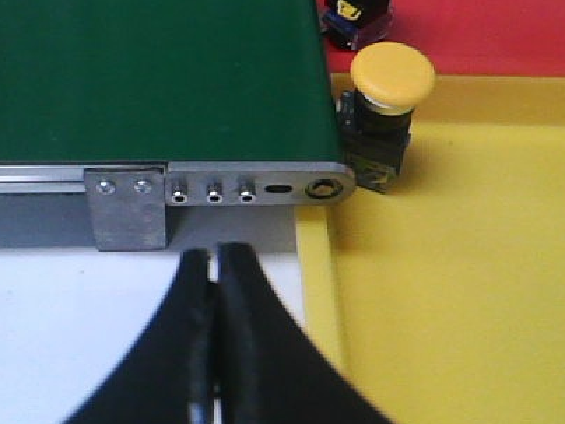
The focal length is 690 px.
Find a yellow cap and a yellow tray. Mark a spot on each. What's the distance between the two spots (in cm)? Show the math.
Yellow cap: pixel (393, 73), depth ≈ 31.1 cm
Yellow tray: pixel (487, 297), depth ≈ 32.8 cm
Gap across the image ≈ 11.6 cm
Depth gap = 32.8 - 31.1 = 1.7 cm
Straight-line distance = √(gap across the image² + depth gap²) = √(11.6² + 1.7²) = 11.7 cm
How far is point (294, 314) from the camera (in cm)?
32.1
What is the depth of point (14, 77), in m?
0.31
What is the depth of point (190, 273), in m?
0.10
